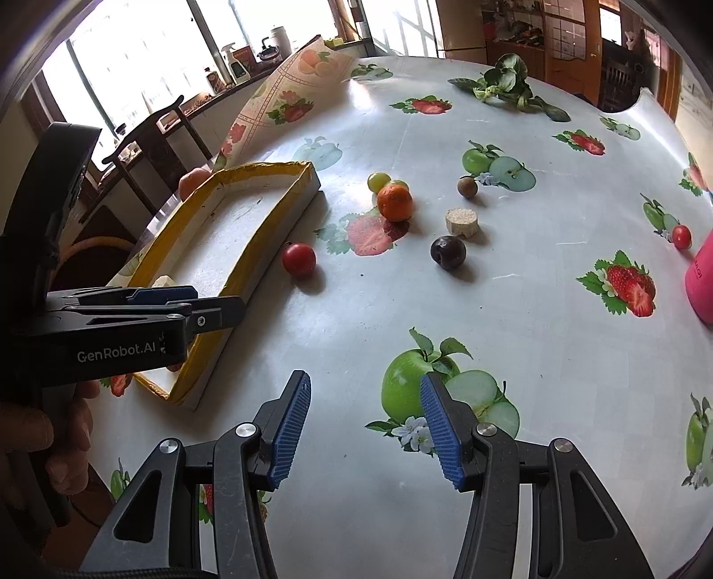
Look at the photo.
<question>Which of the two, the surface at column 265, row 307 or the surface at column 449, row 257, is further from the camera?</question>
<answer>The surface at column 265, row 307.</answer>
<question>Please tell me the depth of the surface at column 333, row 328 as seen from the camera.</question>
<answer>Around 209 millimetres.</answer>
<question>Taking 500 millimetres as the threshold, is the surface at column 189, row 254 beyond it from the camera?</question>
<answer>Nope</answer>
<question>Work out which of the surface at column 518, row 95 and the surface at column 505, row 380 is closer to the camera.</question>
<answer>The surface at column 505, row 380 sits closer.</answer>
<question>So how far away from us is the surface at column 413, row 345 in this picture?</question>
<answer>It's roughly 185 millimetres from the lens.</answer>
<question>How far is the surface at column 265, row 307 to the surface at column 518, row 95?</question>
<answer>It comes to 495 millimetres.</answer>
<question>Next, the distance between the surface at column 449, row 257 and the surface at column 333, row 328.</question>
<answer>The distance is about 104 millimetres.</answer>
